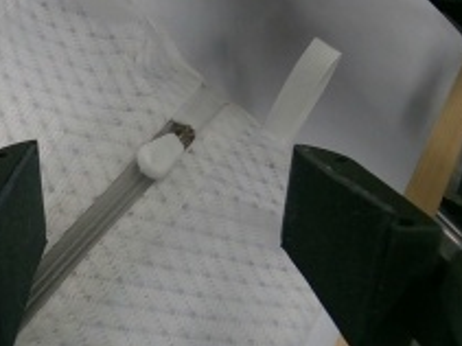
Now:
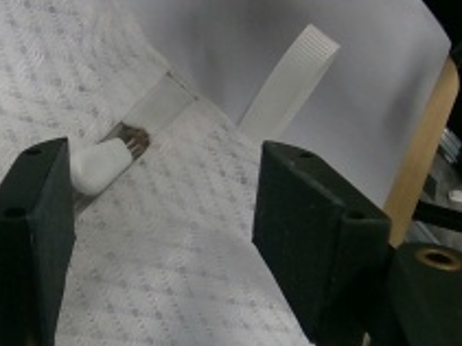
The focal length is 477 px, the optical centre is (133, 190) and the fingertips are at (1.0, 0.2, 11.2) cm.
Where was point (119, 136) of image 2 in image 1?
[171, 132]
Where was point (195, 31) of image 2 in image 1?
[225, 50]
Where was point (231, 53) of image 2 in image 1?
[256, 66]
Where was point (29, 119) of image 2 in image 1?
[98, 120]
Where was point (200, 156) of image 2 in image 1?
[235, 147]
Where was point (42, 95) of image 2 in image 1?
[108, 102]
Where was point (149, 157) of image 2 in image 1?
[196, 147]
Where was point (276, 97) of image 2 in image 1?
[293, 100]
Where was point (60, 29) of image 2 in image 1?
[118, 51]
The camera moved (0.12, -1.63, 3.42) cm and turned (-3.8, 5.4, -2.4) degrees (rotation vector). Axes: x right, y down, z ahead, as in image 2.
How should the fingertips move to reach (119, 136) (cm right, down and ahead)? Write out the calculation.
Same point in image 1: (171, 132)
Lens distortion: small
Without the rotation = (171, 132) rotated by (3.8, -5.4, 2.4) degrees = (129, 101)
Parallax in y = 101 − 136 = -35 px
Pixels from centre = 101 − 190 = -89 px
Depth = (focal length × move down − pixels from centre × move ahead) ÷ parallax = (477 × (-1.63) − (-89) × 3.42) ÷ (-35) = (-777.51 − (-304.38)) ÷ (-35) = -473.13 ÷ (-35) = 13.5 cm
Right of the camera = (x − centre x) × depth ÷ focal length = (119 − 133) × 13.5 ÷ 477 = -0.4 cm
Down from the camera = (y − centre y) × depth ÷ focal length = (136 − 190) × 13.5 ÷ 477 = -1.5 cm
Offset = (right, down, depth) − fingertips = (-0.4, -1.5, 13.5) − (1.0, 0.2, 11.2) = (-1.4, -1.7, 2.3) cm
Between the fingers? no
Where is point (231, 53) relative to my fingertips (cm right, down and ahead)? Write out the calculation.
Same point in image 1: (256, 66)
Lens distortion: small
Without the rotation = (256, 66) rotated by (3.8, -5.4, 2.4) degrees = (217, 39)
Parallax in x = 217 − 231 = -14 px
Pixels from centre = 217 − 133 = 84 px
Depth = (focal length × move right − pixels from centre × move ahead) ÷ parallax = (477 × 0.12 − 84 × 3.42) ÷ (-14) = (57.24 − 287.28) ÷ (-14) = -230.04 ÷ (-14) = 16.4 cm
Right of the camera = (x − centre x) × depth ÷ focal length = (231 − 133) × 16.4 ÷ 477 = 3.4 cm
Down from the camera = (y − centre y) × depth ÷ focal length = (53 − 190) × 16.4 ÷ 477 = -4.7 cm
Offset = (right, down, depth) − fingertips = (3.4, -4.7, 16.4) − (1.0, 0.2, 11.2) = (2.4, -4.9, 5.2) cm
Between the fingers? no
